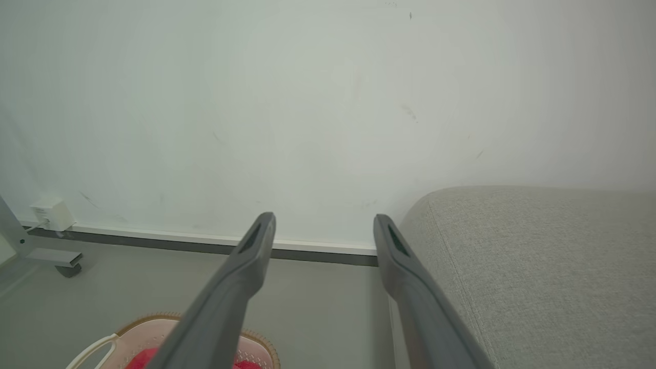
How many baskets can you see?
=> There is one basket.
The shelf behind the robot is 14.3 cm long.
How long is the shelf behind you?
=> The shelf behind me is 14.3 cm long.
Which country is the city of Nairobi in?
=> Kenya
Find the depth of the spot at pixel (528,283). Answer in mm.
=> 240
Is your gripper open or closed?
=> My gripper is open.
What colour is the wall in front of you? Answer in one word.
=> White
